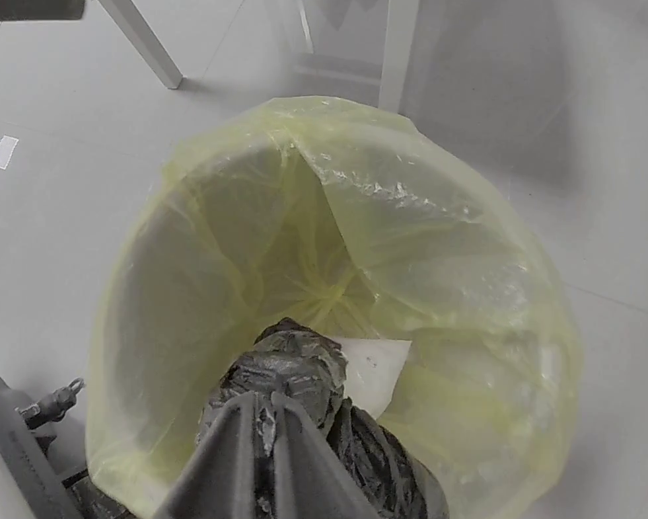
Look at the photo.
Measured from the camera, the point at (444, 283) is 19.5 cm away.
The real-world distance between the point at (444, 283) and the point at (159, 126) is approximately 45.4 cm.
The point at (311, 39) has a depth from the camera of 45.6 cm.
The point at (159, 126) lies at roughly 44.9 cm from the camera.
Looking through the camera, the point at (398, 37) is about 27.5 cm away.
